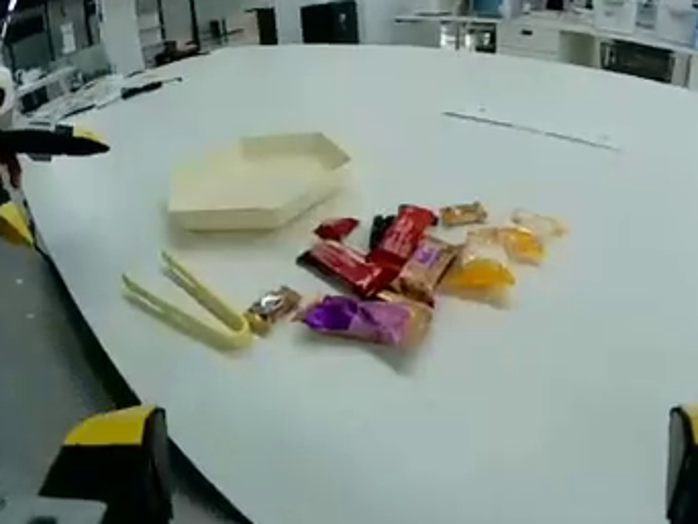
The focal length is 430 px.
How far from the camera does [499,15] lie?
217.5 cm

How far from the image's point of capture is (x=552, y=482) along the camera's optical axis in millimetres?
177

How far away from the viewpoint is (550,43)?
203.3 centimetres

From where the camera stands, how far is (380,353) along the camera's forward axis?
26.9cm

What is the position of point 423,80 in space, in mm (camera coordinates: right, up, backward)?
(153, 393, -861)

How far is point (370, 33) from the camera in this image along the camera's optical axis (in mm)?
2824

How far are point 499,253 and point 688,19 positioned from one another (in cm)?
248.5

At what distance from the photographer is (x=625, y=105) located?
2.136 ft

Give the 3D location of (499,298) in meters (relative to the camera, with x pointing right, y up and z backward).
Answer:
(0.106, -0.027, -0.294)

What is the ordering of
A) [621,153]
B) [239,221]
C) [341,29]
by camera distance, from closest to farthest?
[239,221] < [621,153] < [341,29]

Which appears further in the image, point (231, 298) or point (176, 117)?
point (176, 117)

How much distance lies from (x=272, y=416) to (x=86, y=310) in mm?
219

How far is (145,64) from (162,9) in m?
0.902

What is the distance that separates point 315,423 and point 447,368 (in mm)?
86

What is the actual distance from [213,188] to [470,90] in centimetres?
53.9

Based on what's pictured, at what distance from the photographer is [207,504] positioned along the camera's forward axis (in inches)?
7.83

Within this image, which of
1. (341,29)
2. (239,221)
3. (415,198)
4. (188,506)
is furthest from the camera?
(341,29)

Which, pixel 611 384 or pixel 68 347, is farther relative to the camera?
pixel 68 347

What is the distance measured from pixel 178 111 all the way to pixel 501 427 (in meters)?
0.930

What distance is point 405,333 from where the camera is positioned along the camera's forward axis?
25.9 centimetres

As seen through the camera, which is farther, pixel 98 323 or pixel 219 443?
pixel 98 323

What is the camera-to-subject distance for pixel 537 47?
208.6 centimetres

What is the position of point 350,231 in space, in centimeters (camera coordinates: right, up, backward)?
(0.1, 2.7, -38.4)
